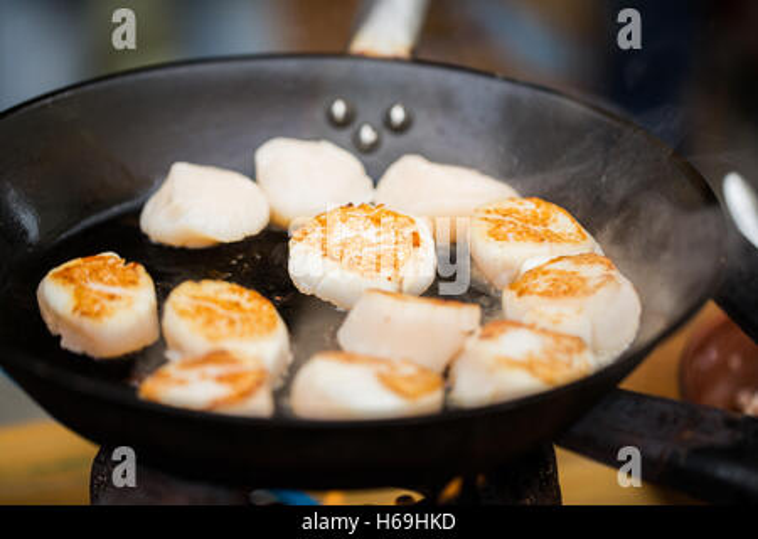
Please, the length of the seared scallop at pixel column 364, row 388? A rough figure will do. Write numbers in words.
five centimetres
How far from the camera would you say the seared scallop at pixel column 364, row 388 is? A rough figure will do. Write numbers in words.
thirty-six centimetres
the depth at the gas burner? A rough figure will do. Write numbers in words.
forty centimetres
